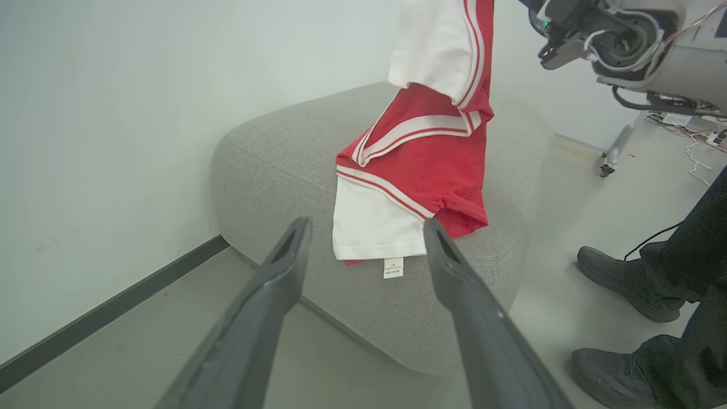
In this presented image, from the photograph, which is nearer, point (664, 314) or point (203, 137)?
point (203, 137)

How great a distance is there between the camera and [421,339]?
0.392m

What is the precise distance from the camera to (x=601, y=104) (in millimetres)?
1339

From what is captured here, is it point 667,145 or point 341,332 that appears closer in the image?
point 341,332

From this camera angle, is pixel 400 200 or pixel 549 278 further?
pixel 549 278

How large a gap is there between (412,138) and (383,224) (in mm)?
109

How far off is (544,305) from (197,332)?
0.824 m

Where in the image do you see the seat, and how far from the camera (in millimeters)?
[273,153], 448 millimeters

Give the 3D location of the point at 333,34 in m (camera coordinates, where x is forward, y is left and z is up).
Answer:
(0.692, 0.080, 0.461)

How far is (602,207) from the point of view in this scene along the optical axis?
3.779 feet

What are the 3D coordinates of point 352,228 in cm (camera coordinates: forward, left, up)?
(35.8, 1.5, -1.5)

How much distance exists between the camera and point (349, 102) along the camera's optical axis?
0.618m

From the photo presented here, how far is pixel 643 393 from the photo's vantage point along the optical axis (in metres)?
0.492

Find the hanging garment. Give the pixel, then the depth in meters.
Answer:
(421, 163), 0.329 meters

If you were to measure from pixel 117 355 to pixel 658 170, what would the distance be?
100.52 inches

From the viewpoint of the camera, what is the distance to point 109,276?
487mm

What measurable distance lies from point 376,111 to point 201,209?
0.435m

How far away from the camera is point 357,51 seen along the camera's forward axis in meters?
0.798

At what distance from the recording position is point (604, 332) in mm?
667
